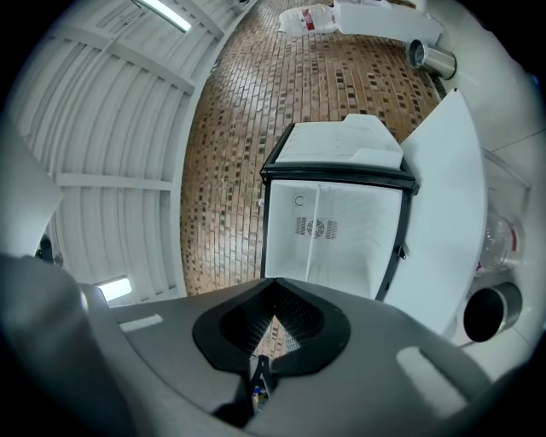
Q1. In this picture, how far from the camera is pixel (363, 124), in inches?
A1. Approximately 15.9 in.

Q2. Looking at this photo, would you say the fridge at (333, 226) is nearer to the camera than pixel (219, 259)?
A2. Yes.

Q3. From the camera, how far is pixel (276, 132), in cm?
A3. Approximately 78.3 cm.

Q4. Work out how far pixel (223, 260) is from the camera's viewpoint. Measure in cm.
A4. Approximately 103.0 cm.

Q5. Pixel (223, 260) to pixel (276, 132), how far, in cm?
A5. Approximately 108.2 cm.

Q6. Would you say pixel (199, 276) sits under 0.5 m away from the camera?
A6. No.

